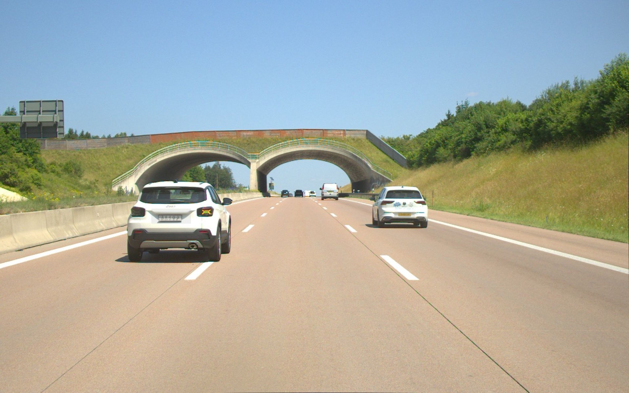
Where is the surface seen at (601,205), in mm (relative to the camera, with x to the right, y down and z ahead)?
(11673, 531, 45359)

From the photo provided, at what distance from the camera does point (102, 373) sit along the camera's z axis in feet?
29.7

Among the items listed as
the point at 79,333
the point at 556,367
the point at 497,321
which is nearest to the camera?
the point at 556,367

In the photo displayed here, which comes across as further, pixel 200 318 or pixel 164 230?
pixel 164 230

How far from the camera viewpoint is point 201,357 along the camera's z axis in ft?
32.1

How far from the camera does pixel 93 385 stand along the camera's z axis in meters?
8.45

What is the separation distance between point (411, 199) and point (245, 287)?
69.4ft

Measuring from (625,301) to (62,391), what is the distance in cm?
874

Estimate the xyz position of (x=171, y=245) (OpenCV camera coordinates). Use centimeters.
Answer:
(-239, 90, 1909)

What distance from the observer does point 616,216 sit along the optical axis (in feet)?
137

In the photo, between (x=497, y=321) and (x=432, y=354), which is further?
(x=497, y=321)

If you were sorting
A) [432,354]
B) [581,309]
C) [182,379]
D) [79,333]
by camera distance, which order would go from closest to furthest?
[182,379], [432,354], [79,333], [581,309]

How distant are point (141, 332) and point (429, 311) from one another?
3738mm

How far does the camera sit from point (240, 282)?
1707 cm

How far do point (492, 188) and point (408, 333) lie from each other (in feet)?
213

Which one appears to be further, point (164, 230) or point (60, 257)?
point (60, 257)

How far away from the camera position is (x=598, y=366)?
30.8 feet

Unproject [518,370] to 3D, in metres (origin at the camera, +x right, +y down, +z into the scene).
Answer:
(1.69, 1.45, 9.17)

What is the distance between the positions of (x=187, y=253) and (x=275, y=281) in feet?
8.03

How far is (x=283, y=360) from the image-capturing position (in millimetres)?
9646

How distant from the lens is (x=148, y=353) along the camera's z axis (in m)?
9.98

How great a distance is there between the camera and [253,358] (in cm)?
973

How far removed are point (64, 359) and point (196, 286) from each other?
6.70 metres
